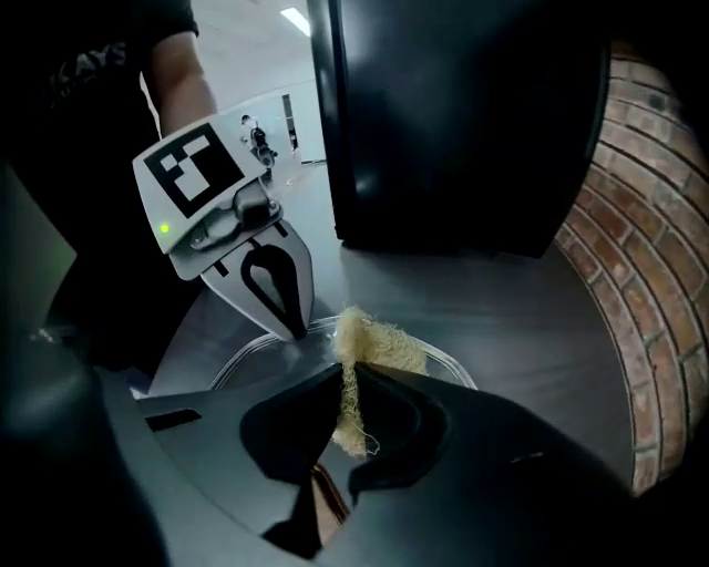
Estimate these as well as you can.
Question: How far away from the viewer does the spot at (445,259) sit? Roughly is fine.
Answer: 25 cm

Question: How far away from the viewer does the spot at (238,379) sit? Roughly is fine.
Answer: 15 cm

Question: How far away from the viewer does the spot at (247,168) sit? Roughly is fine.
Answer: 10 cm

Question: How far away from the viewer does the spot at (447,267) sit? Roughly is fine.
Answer: 24 cm

Question: How far away from the viewer does the spot at (382,266) sit? Roughly is fine.
Answer: 25 cm

Question: How far away from the viewer does the spot at (276,233) sit? Roughly is fine.
Answer: 14 cm

Question: Depth of the spot at (400,374) from the viewer? Roughly is fine.
Answer: 8 cm

Question: Please estimate how far the spot at (400,374) lies from the spot at (276,233). Roughly is fine.
Answer: 14 cm

